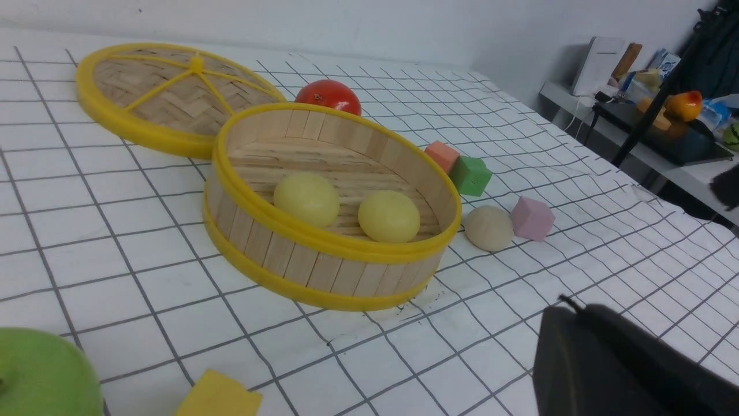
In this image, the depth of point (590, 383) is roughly 0.087 m.
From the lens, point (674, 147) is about 1.117 m away.
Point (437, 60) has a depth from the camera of 1.019 m.
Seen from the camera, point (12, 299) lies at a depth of 0.315 m.
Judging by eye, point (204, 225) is 0.428 m from the camera.
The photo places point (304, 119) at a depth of 0.517 m.
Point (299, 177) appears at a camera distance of 0.417 m.
